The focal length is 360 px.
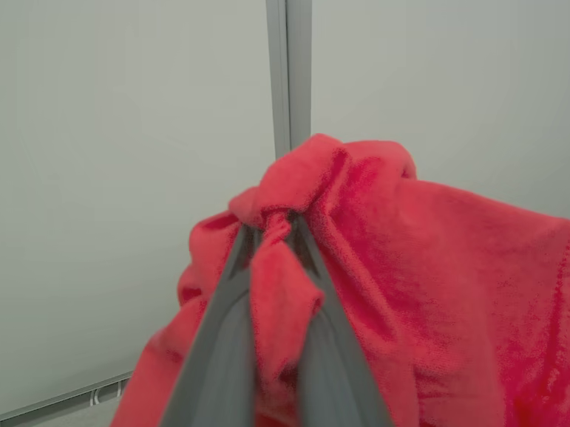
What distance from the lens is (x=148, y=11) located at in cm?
37.9

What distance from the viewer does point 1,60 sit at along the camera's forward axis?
13.85 inches

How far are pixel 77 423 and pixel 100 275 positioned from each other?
0.189 m

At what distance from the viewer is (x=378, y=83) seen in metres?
0.533

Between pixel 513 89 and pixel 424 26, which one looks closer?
pixel 424 26

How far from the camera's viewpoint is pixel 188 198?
51.3 centimetres

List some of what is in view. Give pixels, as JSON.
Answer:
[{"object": "garment", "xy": [460, 299]}]

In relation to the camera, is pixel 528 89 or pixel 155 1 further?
pixel 528 89

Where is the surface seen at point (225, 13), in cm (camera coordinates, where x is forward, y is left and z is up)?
(40.9, 7.0, 23.6)

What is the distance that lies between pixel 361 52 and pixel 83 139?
0.385 m

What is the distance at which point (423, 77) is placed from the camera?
561mm

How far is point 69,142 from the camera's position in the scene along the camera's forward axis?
41.8 cm

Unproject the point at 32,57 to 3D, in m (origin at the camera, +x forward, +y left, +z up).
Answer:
(0.361, 0.265, 0.164)

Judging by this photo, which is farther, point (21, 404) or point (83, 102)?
point (21, 404)

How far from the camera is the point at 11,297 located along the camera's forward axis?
486 millimetres

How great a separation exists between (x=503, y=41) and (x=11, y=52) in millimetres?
704

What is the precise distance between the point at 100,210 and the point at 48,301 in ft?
0.547

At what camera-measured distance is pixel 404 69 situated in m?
0.539
